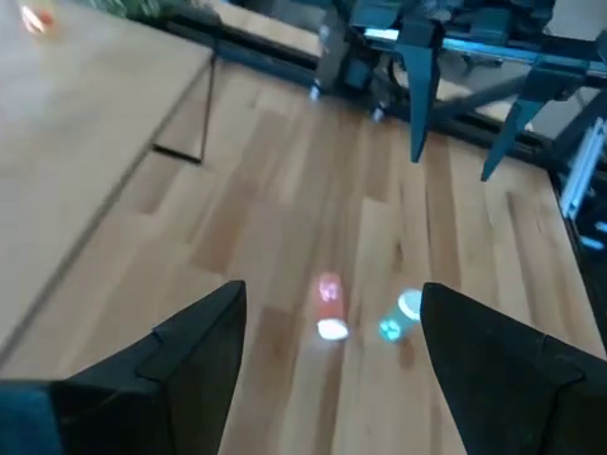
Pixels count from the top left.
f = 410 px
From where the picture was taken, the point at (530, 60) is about 11 inches away.
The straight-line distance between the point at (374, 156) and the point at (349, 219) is 5 inches.
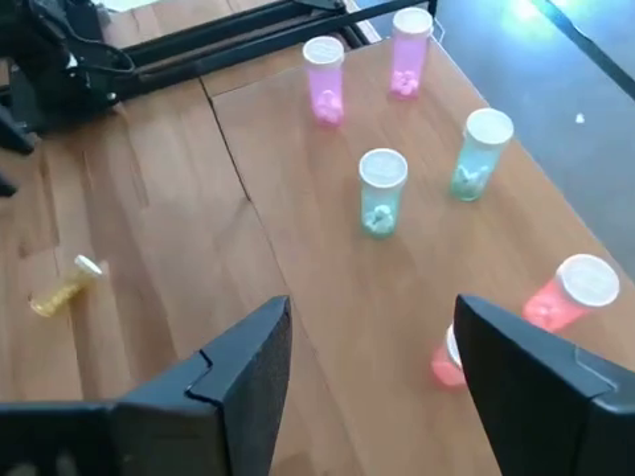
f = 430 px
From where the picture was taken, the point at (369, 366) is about 10 inches away.
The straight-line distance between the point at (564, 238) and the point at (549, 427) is 10 inches.
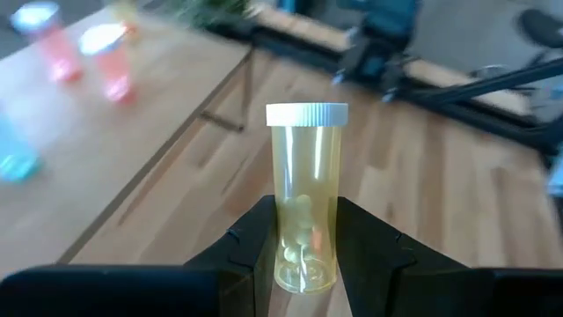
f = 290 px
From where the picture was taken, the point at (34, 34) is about 9 inches away.
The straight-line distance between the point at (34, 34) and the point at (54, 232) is 7 inches.
